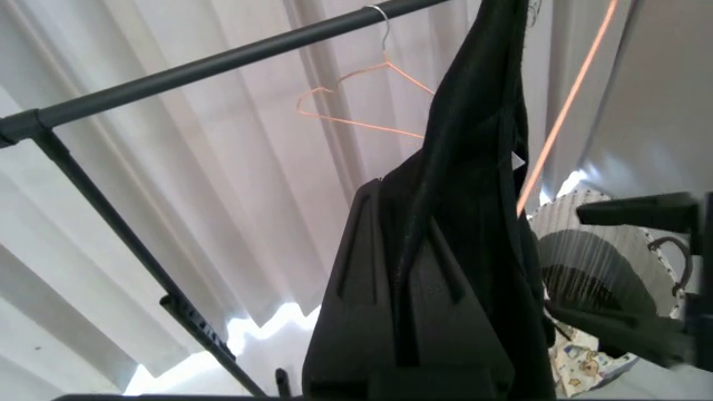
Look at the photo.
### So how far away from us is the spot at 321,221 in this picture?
about 129 cm

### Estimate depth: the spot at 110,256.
about 111 cm

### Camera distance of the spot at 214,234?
about 119 cm

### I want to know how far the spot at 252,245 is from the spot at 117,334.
about 59 cm

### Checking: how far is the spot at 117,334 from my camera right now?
about 129 cm

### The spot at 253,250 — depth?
about 128 cm

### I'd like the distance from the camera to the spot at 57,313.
about 115 cm

